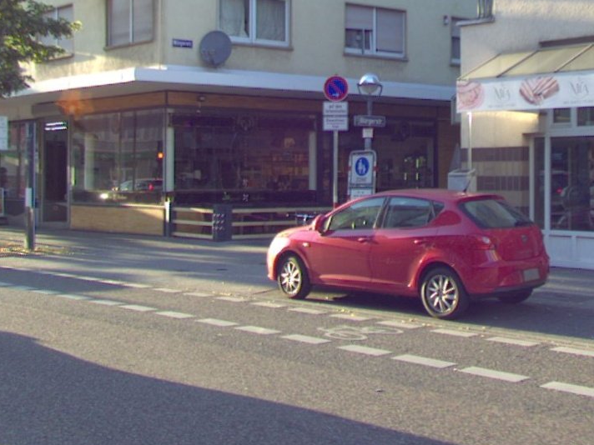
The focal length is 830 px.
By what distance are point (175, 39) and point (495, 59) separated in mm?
9799

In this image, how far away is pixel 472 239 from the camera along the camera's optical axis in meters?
9.16

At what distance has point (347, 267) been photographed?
10.4 m

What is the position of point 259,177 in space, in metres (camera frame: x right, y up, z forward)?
(-1.21, 1.47, 28.09)

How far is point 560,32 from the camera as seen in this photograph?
1326 centimetres

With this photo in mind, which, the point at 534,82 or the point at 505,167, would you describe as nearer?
the point at 534,82

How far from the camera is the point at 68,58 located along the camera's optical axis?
24487 millimetres

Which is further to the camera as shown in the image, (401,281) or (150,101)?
(150,101)

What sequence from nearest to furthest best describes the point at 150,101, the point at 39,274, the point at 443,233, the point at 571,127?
1. the point at 443,233
2. the point at 571,127
3. the point at 39,274
4. the point at 150,101

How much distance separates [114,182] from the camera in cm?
2281

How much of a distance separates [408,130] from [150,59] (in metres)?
8.08

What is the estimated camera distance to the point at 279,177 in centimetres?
2842

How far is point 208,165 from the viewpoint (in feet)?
88.9

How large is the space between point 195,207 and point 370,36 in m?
7.41

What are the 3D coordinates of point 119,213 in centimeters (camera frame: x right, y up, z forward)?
(-465, 25, 2254)

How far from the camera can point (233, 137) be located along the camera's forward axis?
27250 millimetres

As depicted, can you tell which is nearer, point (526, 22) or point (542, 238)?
point (542, 238)

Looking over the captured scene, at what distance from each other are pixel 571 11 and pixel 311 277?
630 cm

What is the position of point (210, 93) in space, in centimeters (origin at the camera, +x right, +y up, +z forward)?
(-220, 326, 2164)

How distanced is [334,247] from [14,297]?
4.16 metres

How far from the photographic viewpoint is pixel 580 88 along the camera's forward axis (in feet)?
38.3

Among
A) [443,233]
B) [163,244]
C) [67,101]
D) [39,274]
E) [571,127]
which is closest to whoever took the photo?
[443,233]

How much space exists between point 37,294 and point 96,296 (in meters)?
0.77
